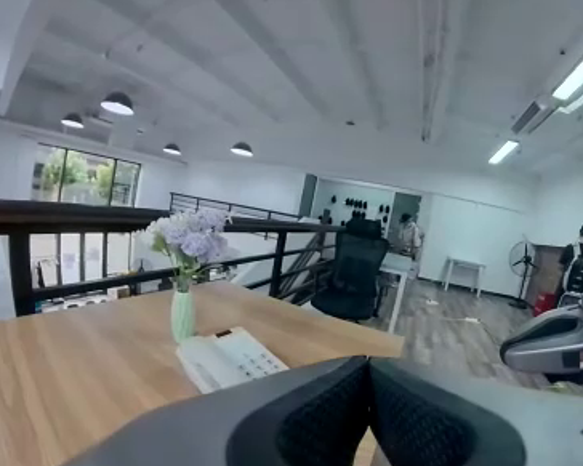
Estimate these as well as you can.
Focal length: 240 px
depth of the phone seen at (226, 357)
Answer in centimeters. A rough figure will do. The phone seen at (226, 357) sits about 43 centimeters away.
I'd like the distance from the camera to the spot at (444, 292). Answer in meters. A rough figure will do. It's 4.11 meters away.
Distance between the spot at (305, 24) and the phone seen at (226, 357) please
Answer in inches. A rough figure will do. Approximately 153 inches.
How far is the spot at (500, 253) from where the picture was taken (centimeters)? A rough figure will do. Maybe 397 centimeters.
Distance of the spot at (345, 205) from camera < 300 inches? Yes
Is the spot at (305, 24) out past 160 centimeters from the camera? Yes
